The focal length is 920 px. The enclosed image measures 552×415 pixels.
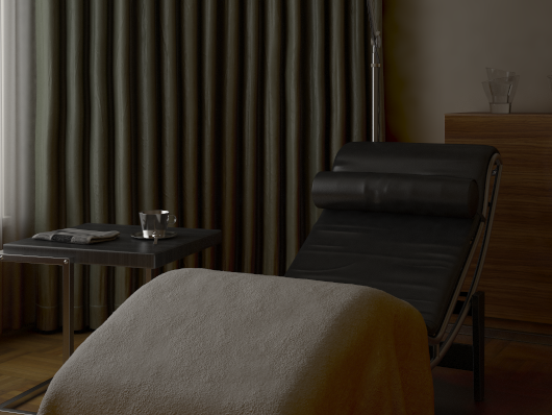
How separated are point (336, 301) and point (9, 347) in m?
1.91

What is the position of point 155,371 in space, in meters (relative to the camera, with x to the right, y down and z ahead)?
(-0.26, 0.35, 2.03)

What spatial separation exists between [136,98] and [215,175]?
478 mm

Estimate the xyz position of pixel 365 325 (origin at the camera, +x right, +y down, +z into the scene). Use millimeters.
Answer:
(202, 265, 2136)

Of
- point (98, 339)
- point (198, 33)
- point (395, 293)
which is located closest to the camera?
point (98, 339)

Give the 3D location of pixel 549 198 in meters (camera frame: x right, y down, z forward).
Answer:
(1.06, -0.04, 3.60)

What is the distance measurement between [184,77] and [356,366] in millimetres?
2053

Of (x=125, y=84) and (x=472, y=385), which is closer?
(x=472, y=385)

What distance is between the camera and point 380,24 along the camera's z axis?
4068 mm

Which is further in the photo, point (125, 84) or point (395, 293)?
point (125, 84)

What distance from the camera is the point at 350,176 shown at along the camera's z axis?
10.4ft

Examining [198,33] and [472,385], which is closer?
[472,385]

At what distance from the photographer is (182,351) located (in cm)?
207

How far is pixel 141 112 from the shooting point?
12.5ft

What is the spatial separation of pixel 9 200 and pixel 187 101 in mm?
826

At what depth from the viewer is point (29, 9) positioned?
3699 millimetres

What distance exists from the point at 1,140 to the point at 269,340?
1934 millimetres

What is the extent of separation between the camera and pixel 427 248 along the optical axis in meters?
2.99

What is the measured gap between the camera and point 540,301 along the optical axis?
12.0 ft

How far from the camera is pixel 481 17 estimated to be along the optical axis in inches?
160

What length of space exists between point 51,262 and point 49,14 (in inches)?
51.5

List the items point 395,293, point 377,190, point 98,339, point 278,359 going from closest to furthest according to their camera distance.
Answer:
point 278,359 → point 98,339 → point 395,293 → point 377,190

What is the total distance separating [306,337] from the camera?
204 centimetres
